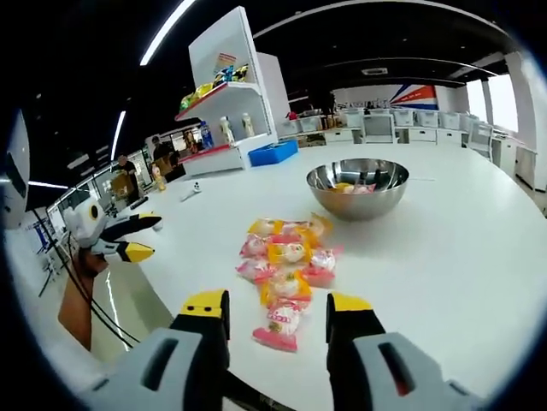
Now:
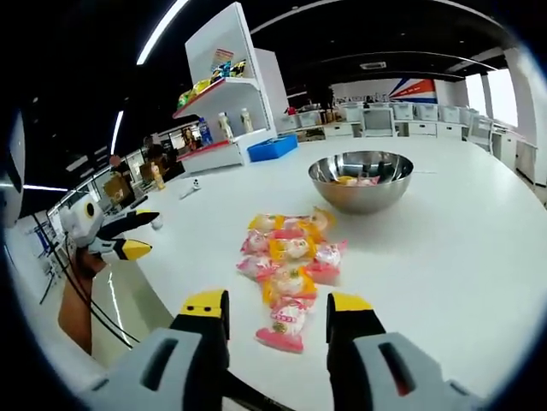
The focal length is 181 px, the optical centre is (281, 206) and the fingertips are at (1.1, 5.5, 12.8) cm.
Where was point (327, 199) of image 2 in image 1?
[325, 206]
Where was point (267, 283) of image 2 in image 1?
[264, 286]
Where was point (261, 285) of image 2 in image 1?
[259, 287]
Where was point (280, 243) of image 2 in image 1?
[278, 247]
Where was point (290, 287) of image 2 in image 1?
[286, 289]
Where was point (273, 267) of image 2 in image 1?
[271, 270]
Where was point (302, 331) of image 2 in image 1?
[296, 332]
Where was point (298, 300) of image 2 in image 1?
[293, 301]
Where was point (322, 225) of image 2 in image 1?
[319, 231]
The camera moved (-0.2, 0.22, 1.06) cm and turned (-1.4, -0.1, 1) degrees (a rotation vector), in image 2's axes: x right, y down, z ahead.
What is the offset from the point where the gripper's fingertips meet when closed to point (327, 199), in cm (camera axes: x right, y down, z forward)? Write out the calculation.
Match in image 1: (325, 206)
Lens distortion: small
With the camera's turn undone = (325, 206) rotated by (1.4, 0.1, -1) degrees = (325, 201)
Shift in x = 325 - 327 = -2 px, too small to triangulate
Estimated depth: about 29.3 cm
Right of the camera: about 7.6 cm
Down from the camera: about -1.2 cm
From the fingertips = (right, down, depth) - fingertips = (7.6, -1.2, 29.3) - (1.1, 5.5, 12.8) = (6.5, -6.7, 16.5) cm
Would the fingertips close on that exact spot? no
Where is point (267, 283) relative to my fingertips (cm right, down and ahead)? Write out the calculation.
Match in image 1: (264, 286)
Lens distortion: small
With the camera's turn undone = (264, 286) rotated by (1.4, 0.1, -1) degrees = (266, 281)
Shift in y = 281 - 283 = -2 px, too small to triangulate
Estimated depth: about 21.1 cm
Right of the camera: about -1.9 cm
Down from the camera: about 9.7 cm
From the fingertips = (right, down, depth) - fingertips = (-1.9, 9.7, 21.1) - (1.1, 5.5, 12.8) = (-3.0, 4.2, 8.3) cm
Would the fingertips close on that exact spot? no
